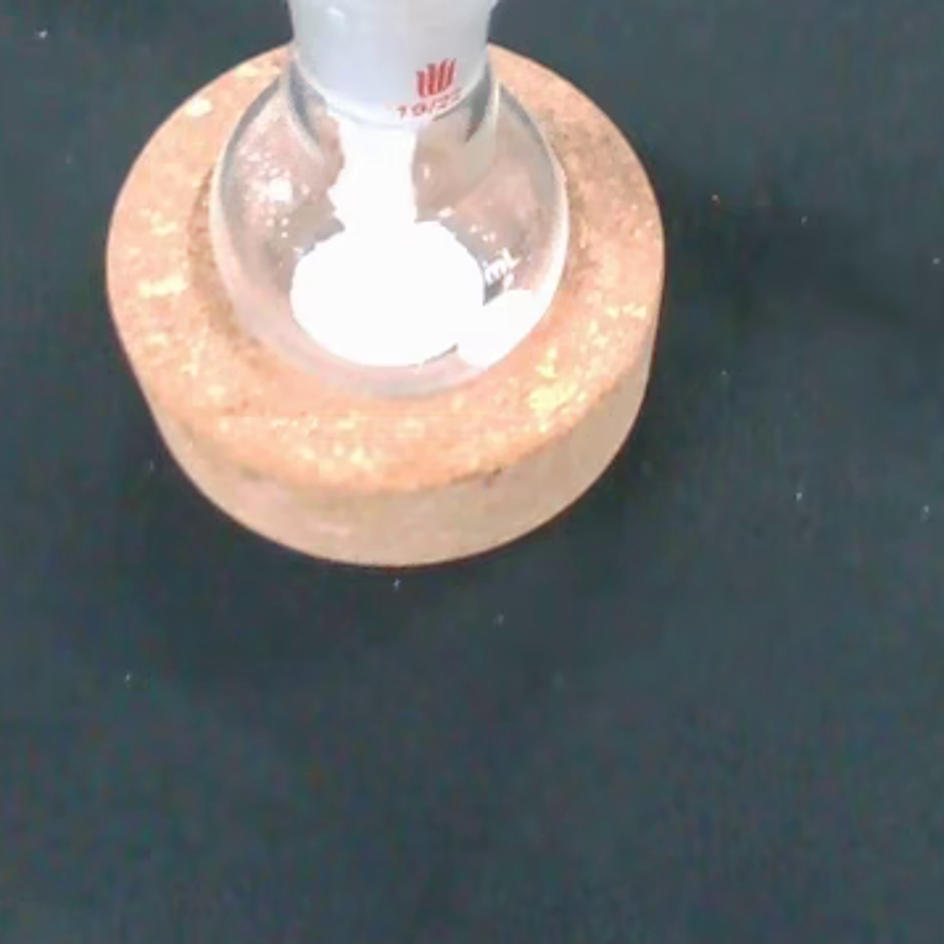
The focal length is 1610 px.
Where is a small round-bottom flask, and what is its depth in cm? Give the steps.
Position in the image: (388, 206)
Edges: (227, 147), (561, 174)
Apparent span = √((561 - 227)² + (174 - 147)²) = 335 px
Physical span ≈ 4.6 cm
Depth = focal length · physical span / apparent span = 1610 · 4.6 / 335 = 22.1 cm
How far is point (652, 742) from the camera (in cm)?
23.2
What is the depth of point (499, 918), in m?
0.219
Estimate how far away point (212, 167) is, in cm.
23.6
